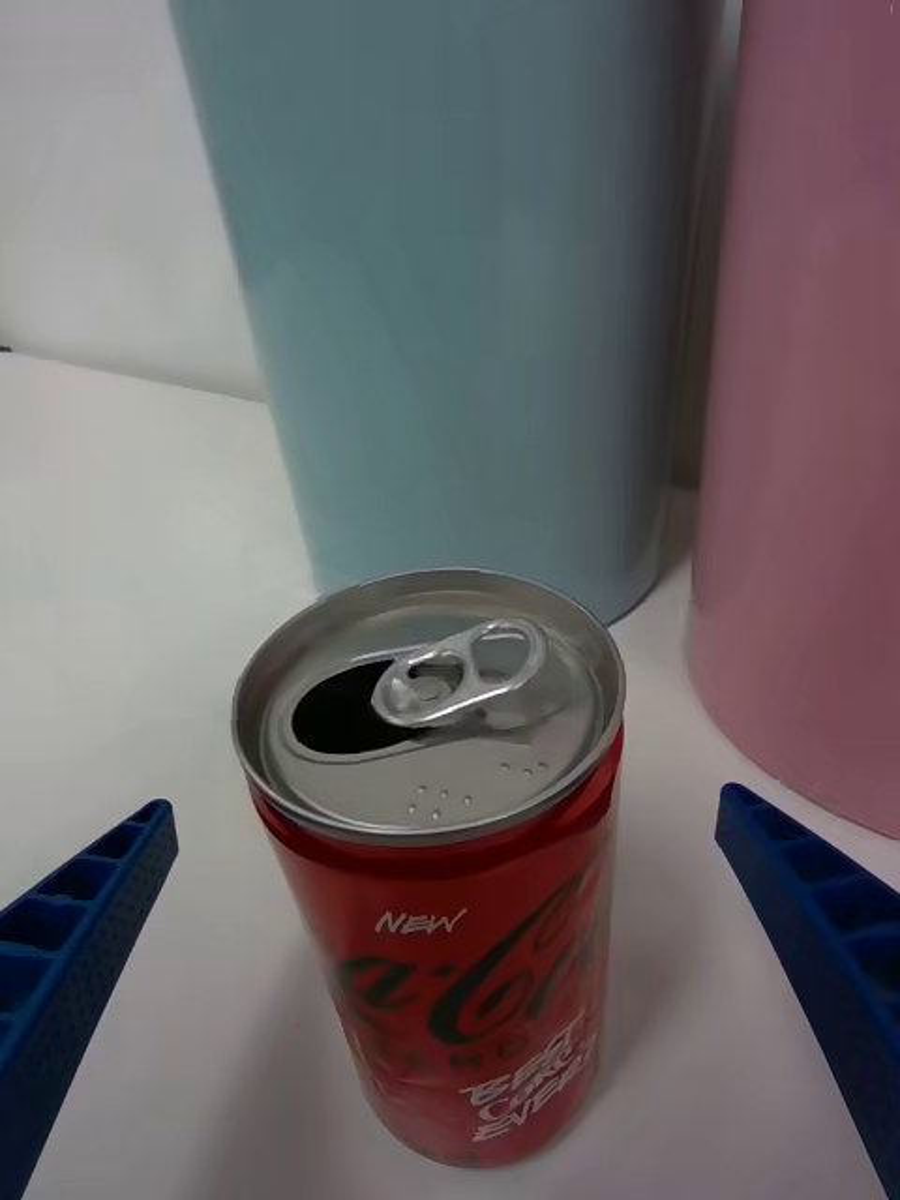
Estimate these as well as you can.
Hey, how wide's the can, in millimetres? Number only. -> 47
